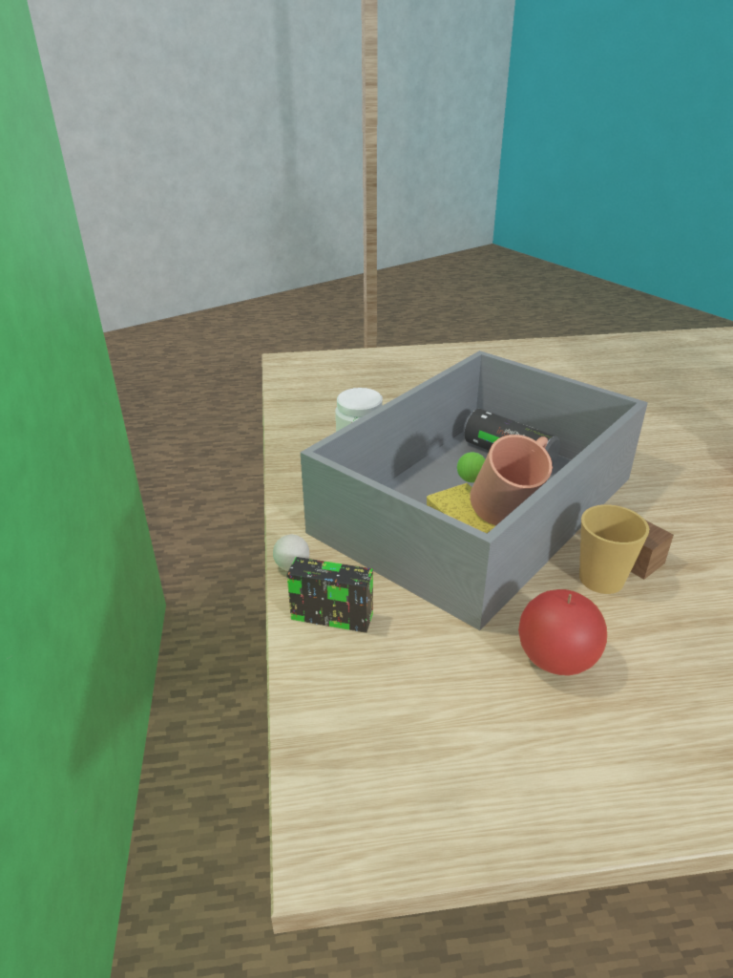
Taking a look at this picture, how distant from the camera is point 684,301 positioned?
331.5 cm

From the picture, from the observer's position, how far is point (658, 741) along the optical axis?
63.6cm

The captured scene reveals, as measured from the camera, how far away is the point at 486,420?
1017 mm

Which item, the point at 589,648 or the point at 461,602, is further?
the point at 461,602

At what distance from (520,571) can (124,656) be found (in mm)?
804

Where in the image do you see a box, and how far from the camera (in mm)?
(330, 594), 727 mm

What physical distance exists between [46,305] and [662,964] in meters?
1.318

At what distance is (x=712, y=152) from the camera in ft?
9.799

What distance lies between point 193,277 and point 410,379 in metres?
2.282

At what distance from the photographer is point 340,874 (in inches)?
21.28

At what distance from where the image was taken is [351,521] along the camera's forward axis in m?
0.814

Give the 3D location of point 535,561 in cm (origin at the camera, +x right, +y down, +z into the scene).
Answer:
(19.4, 8.3, 80.7)

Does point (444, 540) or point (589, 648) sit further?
point (444, 540)

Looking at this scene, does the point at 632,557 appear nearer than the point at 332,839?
No

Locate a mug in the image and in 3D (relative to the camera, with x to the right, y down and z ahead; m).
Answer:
(516, 468), at (0.184, -0.025, 0.859)

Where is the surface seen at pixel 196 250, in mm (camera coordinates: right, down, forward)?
(-766, -1071, 3163)

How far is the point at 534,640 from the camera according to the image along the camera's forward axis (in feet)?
2.194

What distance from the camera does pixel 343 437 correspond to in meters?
0.858

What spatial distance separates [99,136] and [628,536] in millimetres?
2743
